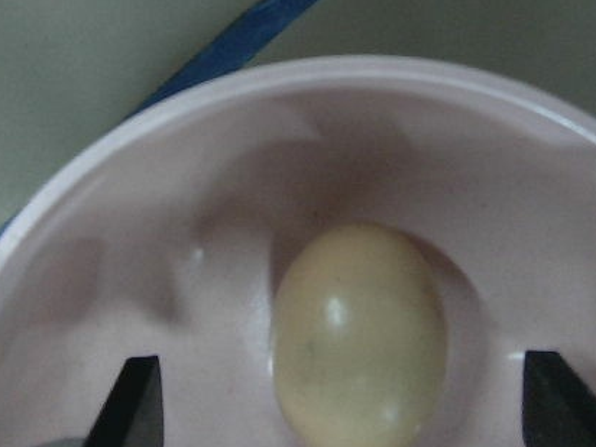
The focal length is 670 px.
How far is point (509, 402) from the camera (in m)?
0.170
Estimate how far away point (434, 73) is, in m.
0.111
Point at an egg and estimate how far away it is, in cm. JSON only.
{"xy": [358, 310], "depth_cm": 14.6}
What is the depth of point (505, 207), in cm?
15.6
